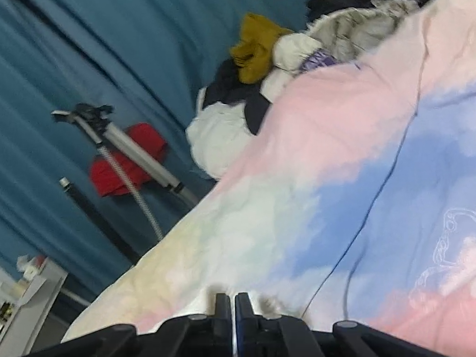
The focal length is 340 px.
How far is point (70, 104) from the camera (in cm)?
150.7
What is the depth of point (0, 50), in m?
1.337
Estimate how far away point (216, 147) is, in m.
1.165
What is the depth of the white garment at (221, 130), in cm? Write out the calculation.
Actual size ~ 27.1 cm
Opposite edges: (195, 162), (244, 104)
Size in the image = sqrt((244 - 195)**2 + (162 - 104)**2) = 76 px
Depth = focal length * actual size / size in the image = 340 * 27.1 / 76 = 121.2 cm
